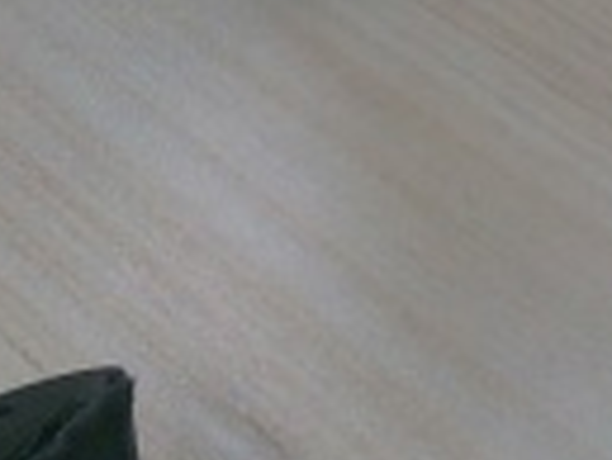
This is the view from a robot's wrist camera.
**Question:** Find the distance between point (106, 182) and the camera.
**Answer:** Approx. 128 millimeters

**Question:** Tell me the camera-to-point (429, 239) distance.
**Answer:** Approx. 116 millimeters

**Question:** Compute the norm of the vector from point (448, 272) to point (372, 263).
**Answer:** Approx. 8 millimeters

